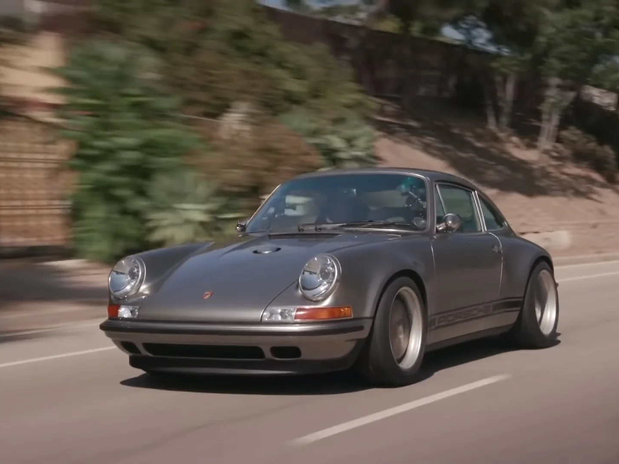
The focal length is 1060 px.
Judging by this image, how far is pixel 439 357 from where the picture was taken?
8.61 m

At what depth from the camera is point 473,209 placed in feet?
28.2

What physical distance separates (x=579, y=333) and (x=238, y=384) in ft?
14.5

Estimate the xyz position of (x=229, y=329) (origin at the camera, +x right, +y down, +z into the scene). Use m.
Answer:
(-0.48, 0.58, 6.29)

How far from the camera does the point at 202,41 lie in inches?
779

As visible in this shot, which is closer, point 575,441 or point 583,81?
point 575,441

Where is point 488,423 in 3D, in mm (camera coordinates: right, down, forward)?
(1040, 1115, 6166)

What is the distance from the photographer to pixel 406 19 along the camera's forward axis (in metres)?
31.8

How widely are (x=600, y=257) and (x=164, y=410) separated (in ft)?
59.5

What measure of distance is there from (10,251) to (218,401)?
34.1 ft

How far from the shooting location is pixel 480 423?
6.17 meters

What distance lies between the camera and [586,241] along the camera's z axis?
2544 cm

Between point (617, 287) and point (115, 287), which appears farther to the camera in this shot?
point (617, 287)

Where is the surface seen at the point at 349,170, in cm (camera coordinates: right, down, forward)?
(31, -47, 803)

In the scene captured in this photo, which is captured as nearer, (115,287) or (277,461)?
(277,461)

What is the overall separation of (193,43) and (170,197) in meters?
4.69

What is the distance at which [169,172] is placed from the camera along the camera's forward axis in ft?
52.5

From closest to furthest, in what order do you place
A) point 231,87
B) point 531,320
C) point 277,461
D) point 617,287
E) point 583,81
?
1. point 277,461
2. point 531,320
3. point 617,287
4. point 231,87
5. point 583,81

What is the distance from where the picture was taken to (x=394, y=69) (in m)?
38.2

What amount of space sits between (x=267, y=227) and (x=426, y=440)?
263 cm

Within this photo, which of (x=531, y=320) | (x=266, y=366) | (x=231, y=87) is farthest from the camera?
(x=231, y=87)

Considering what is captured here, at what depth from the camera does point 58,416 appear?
21.1 ft

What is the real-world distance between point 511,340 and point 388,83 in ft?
97.4
